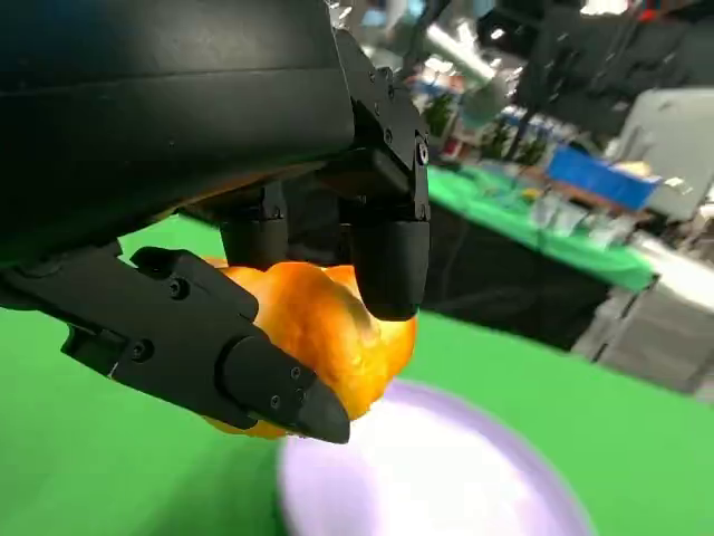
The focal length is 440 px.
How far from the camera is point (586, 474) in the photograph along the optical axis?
0.356 meters

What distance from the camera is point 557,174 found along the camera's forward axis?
1.061 m

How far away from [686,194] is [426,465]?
1245 mm

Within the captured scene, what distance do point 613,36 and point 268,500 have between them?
2473 mm

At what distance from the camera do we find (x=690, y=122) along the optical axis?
1238 millimetres

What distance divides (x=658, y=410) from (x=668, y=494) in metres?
0.171

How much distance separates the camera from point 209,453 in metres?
0.260

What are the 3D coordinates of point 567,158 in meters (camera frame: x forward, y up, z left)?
(1.044, 0.267, -0.488)

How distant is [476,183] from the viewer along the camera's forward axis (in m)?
1.178

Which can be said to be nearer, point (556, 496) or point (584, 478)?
point (556, 496)

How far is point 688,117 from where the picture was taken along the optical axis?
49.12 inches

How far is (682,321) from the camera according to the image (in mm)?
1084

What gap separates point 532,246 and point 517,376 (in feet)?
1.791

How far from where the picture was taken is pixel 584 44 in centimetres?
209.9

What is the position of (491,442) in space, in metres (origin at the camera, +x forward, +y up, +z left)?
(0.330, -0.131, -0.097)

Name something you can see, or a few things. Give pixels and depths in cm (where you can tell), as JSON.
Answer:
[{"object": "plate", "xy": [446, 481], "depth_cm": 29.8}, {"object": "bread", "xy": [318, 336]}]

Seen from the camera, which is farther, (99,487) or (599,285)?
(599,285)

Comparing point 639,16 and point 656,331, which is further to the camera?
point 639,16
